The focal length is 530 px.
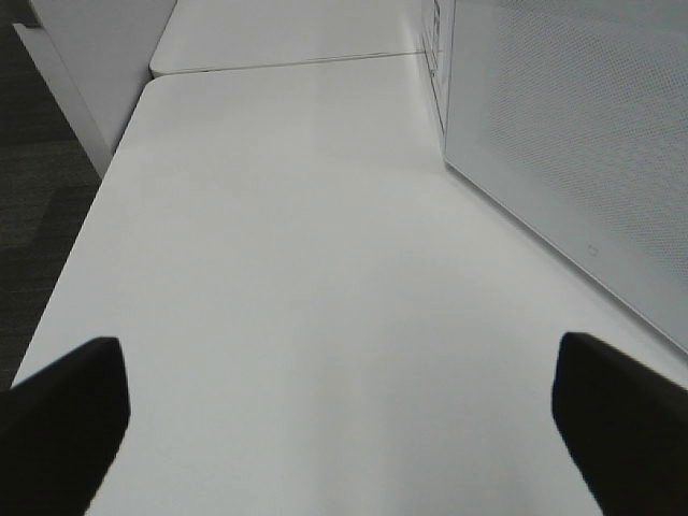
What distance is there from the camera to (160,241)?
1.651ft

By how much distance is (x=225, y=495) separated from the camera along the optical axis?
1.120 ft

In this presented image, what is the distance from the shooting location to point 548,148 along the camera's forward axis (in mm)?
398

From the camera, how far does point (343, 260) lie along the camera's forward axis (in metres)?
0.46

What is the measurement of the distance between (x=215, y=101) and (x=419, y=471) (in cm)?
49.2

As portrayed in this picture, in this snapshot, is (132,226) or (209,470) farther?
(132,226)

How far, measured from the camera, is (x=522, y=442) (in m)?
0.34

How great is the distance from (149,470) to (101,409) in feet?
0.95

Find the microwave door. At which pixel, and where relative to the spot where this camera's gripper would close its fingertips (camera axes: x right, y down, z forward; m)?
(570, 141), offset (0.161, -0.097, 0.255)

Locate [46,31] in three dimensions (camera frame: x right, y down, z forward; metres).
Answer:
(-0.281, -0.193, 0.510)

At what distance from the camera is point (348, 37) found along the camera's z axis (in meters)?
0.73

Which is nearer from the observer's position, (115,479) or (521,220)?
(115,479)

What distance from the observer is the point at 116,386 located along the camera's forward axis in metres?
0.12

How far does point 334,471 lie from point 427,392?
82 millimetres

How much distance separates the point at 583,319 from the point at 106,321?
1.242 feet

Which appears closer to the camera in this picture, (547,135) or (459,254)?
(547,135)

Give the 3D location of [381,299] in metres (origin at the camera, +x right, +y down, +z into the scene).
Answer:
(0.032, 0.053, 0.431)

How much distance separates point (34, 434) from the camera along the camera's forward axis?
86 millimetres
